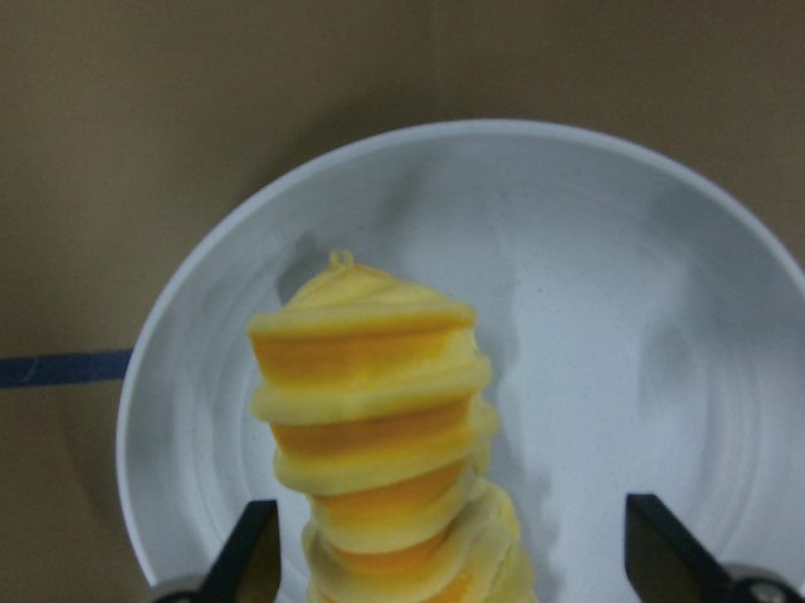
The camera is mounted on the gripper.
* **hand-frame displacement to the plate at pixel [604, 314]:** 46 mm right; 54 mm up; 14 mm forward
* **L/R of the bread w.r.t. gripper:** left
